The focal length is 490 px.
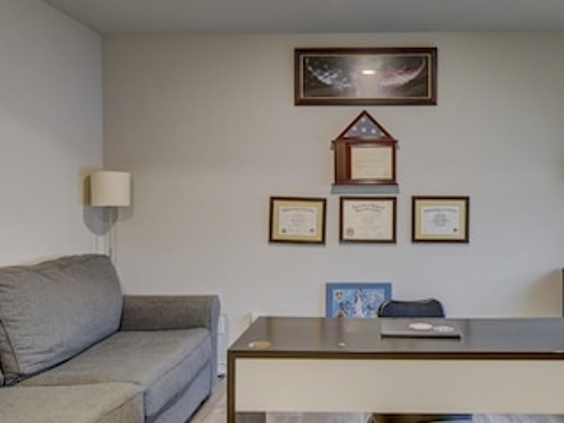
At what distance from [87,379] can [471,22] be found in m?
3.05

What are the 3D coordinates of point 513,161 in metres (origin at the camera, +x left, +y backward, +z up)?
(-1.68, -3.31, 0.36)

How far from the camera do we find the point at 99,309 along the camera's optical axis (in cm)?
308

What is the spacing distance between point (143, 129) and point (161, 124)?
138 mm

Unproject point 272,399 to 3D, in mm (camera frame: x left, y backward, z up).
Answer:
(17, -1837, -679)

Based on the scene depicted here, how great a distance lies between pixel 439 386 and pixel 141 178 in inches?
111

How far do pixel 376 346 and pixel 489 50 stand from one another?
2.53 m

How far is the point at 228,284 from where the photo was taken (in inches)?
148

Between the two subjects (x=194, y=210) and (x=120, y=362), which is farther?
(x=194, y=210)

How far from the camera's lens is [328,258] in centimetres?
360

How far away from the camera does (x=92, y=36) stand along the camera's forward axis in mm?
3834

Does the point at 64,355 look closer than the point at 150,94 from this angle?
Yes

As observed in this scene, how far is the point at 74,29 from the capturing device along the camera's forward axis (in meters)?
3.64

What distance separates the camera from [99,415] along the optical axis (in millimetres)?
2083

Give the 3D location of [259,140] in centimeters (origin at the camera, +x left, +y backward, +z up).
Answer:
(13, -370, 53)

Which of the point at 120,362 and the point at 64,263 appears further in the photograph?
the point at 64,263

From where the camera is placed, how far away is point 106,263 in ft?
11.3

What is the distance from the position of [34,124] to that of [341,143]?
6.27 feet

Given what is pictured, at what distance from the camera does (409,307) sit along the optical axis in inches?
108

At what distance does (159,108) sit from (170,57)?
1.27 feet

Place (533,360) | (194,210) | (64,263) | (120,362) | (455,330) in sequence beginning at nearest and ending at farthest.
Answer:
(533,360), (455,330), (120,362), (64,263), (194,210)

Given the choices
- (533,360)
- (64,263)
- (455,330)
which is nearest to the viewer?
(533,360)

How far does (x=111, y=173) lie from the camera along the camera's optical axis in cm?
359
